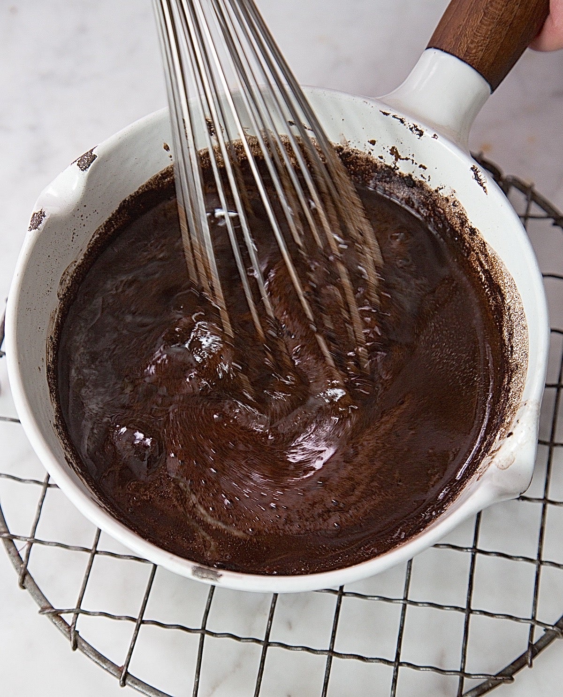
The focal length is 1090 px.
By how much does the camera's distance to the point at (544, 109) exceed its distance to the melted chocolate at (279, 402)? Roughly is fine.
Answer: About 78 millimeters
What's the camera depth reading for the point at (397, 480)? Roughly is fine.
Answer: About 356 millimeters
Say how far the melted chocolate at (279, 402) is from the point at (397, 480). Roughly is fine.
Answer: About 46 millimeters
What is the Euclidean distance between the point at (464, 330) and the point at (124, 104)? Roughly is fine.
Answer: About 176 millimeters
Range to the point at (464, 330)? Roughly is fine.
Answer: About 379 millimeters
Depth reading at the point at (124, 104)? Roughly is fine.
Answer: About 454 millimeters
